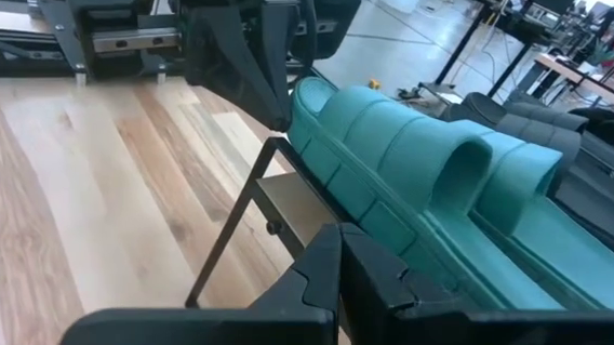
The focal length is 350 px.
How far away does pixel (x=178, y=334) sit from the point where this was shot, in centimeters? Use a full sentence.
From where the picture was taken, pixel (x=178, y=334) is about 3.6 centimeters away.
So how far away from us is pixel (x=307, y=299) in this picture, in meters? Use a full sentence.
In camera coordinates, pixel (x=307, y=299) has a depth of 0.061 meters.
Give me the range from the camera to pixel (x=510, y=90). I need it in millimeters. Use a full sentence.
Relative to the camera, pixel (x=510, y=90) sits at a depth of 3073 millimeters.
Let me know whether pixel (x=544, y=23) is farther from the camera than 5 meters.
No
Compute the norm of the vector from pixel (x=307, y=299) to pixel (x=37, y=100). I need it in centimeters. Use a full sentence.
The segment joining pixel (x=307, y=299) and pixel (x=37, y=100) has a length of 48.8 centimeters.
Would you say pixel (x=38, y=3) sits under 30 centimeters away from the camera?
No
